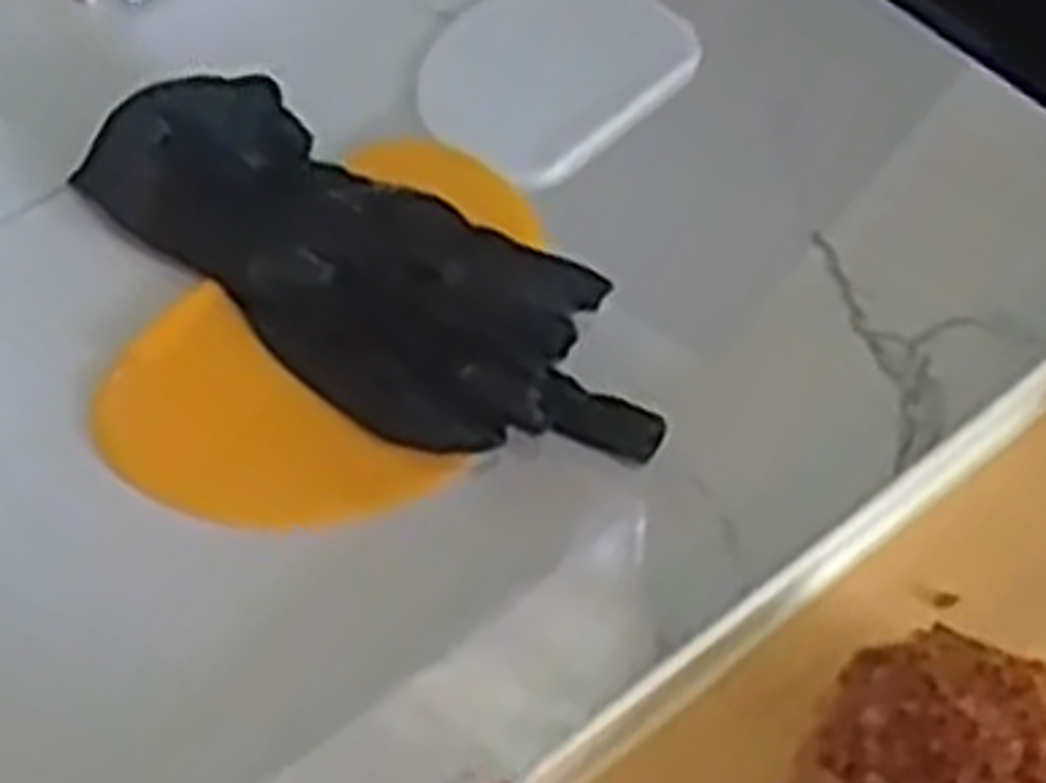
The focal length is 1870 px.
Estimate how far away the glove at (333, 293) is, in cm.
55.6
